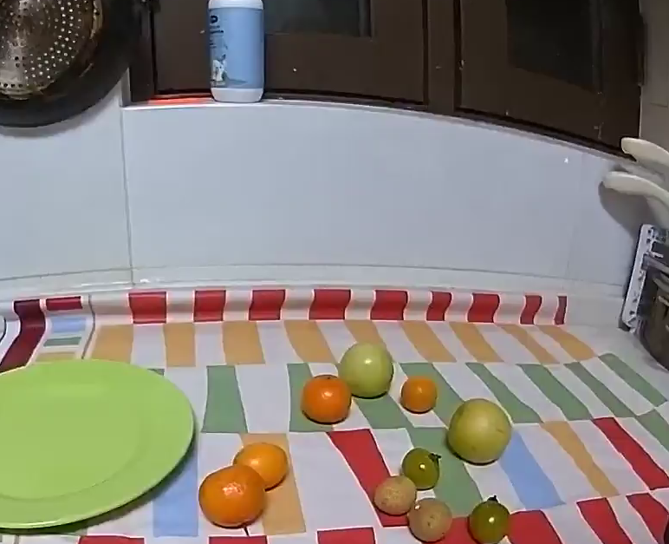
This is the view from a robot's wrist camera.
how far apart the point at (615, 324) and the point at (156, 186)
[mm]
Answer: 694 millimeters.
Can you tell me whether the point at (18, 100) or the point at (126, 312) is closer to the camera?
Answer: The point at (18, 100).
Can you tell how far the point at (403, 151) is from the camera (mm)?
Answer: 621 millimeters.
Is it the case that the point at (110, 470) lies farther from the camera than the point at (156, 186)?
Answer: No.
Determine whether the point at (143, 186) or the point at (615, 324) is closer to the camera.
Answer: The point at (143, 186).
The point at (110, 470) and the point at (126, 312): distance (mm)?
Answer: 276 millimeters.
